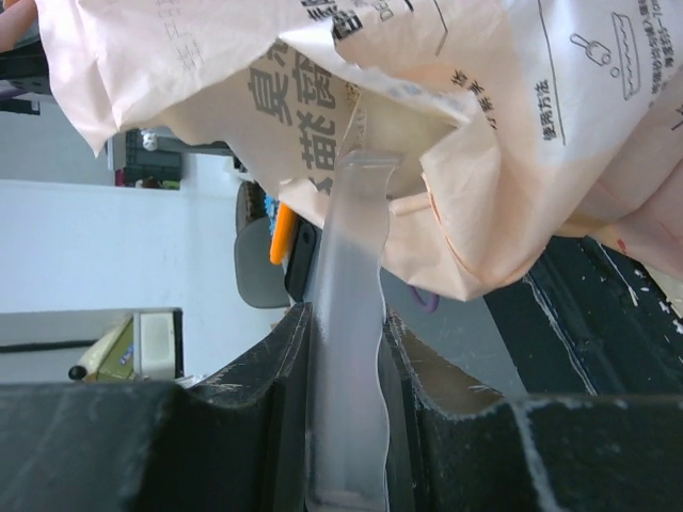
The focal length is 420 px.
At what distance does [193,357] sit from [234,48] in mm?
2254

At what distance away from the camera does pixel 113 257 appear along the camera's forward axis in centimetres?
228.2

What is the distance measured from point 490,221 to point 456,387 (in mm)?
69

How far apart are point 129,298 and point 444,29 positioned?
7.894ft

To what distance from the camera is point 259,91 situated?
0.531 feet

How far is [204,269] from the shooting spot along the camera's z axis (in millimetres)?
2464

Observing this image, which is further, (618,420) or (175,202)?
(175,202)

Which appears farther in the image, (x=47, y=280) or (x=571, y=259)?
(x=47, y=280)

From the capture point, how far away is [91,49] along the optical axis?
121mm

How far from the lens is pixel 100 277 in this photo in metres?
2.195

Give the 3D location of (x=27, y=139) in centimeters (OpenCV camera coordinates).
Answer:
(-208.0, -79.5, 267.2)

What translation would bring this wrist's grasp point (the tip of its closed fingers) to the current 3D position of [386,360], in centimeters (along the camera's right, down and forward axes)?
(1.0, 0.6, -4.7)

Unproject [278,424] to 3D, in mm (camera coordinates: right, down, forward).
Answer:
(-12, 28, 71)

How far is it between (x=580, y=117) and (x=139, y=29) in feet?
0.424

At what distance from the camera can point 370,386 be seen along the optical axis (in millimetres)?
110

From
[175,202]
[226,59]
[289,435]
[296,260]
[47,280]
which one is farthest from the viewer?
[175,202]

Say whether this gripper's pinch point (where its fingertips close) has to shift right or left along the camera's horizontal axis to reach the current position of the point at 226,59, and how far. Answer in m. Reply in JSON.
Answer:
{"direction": "left", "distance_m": 0.034}

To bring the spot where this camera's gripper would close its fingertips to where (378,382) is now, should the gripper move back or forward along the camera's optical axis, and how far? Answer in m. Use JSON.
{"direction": "back", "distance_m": 0.039}

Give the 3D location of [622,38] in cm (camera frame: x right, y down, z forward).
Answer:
(7.8, -6.4, 11.9)

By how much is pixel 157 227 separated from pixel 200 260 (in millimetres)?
329

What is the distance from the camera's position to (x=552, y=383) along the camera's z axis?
0.890 feet

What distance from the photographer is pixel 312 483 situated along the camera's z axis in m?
0.099

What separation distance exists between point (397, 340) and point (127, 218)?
2706 millimetres

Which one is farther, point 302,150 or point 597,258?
point 597,258

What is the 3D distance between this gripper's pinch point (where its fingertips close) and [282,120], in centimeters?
8.3

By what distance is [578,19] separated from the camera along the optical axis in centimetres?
11.6

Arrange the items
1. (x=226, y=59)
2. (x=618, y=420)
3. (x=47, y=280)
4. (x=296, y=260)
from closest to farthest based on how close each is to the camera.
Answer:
(x=618, y=420), (x=226, y=59), (x=296, y=260), (x=47, y=280)
